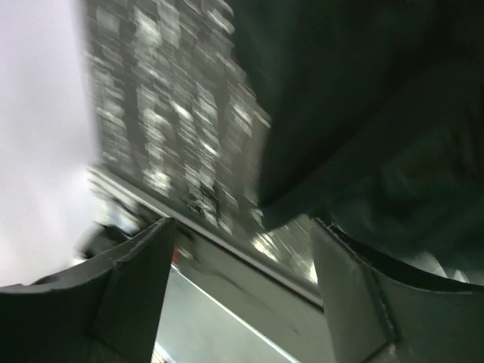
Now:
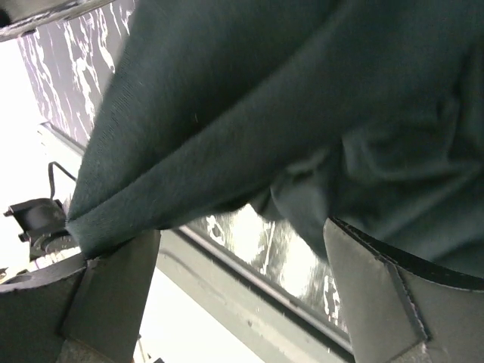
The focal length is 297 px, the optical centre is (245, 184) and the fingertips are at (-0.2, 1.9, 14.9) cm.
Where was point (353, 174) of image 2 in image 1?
[389, 192]
